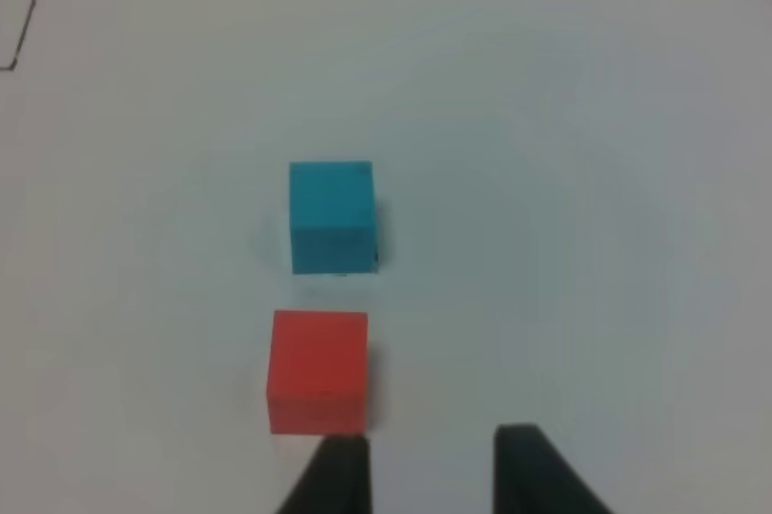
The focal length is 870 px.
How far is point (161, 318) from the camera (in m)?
0.406
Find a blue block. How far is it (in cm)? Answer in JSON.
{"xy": [333, 204], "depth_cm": 40.9}
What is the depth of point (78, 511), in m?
0.096
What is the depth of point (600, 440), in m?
0.386
